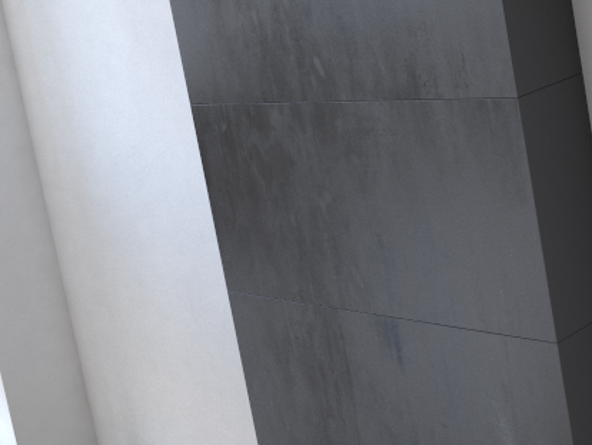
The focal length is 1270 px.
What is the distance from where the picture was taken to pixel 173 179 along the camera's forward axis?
5.47 m

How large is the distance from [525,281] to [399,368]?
0.68m

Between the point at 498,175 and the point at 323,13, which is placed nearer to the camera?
the point at 498,175

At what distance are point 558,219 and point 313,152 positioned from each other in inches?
35.7

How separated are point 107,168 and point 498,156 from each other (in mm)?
2549

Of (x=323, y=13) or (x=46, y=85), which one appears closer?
(x=323, y=13)

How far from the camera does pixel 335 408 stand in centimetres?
462

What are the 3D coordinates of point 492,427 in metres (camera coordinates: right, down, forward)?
(0.61, 0.63, 4.08)

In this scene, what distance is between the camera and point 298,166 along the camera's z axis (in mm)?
4371

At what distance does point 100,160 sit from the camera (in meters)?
5.85

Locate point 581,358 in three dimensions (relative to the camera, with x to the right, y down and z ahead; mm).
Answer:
(841, 397, 3869)

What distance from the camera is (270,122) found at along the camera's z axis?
14.4 ft

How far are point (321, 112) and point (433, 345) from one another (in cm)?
84

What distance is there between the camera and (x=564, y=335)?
150 inches

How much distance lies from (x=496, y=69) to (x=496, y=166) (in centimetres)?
29

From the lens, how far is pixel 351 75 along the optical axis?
4.05m

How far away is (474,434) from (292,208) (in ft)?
3.18

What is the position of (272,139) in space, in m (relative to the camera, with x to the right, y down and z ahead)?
(-0.08, -0.29, 4.42)

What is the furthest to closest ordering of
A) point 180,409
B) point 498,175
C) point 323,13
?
point 180,409, point 323,13, point 498,175

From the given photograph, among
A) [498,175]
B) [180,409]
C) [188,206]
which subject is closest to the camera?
[498,175]

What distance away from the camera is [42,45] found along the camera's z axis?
5922 millimetres

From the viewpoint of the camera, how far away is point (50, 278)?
6375 millimetres
